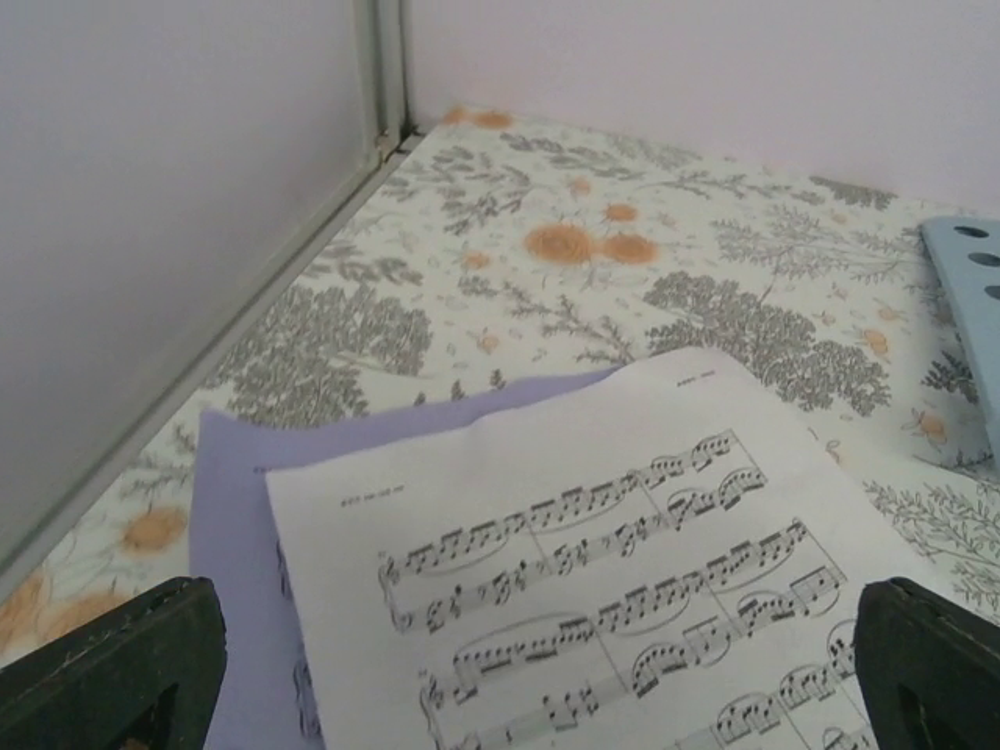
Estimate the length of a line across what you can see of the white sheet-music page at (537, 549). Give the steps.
Actual span ≈ 23.7 cm
Edge pixels: (280, 549), (908, 549)
Apparent span = 908 - 280 = 628 px
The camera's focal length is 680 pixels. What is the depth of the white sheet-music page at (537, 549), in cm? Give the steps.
Depth = focal length · actual span / apparent span = 680 · 23.7 / 628 = 25.7 cm
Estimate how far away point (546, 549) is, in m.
0.25
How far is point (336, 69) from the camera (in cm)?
44.5
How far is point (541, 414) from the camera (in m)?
0.30
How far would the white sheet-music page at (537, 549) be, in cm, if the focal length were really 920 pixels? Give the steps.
Depth = focal length · actual span / apparent span = 920 · 23.7 / 628 = 34.7 cm
